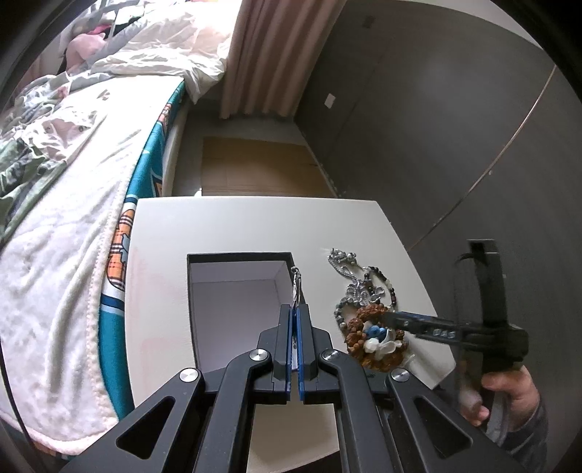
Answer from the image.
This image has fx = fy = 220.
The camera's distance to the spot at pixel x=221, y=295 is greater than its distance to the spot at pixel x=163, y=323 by 3.8 cm.
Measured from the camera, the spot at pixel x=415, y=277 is 34.9 cm away.
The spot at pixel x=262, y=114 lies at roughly 142.8 cm from the camera.
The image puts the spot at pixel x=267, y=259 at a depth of 22.0 cm.
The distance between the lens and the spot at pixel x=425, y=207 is 67.7 cm.
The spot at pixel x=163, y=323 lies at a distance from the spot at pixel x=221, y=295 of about 7.2 cm.
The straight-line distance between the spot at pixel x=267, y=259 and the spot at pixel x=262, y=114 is 160.0 cm.
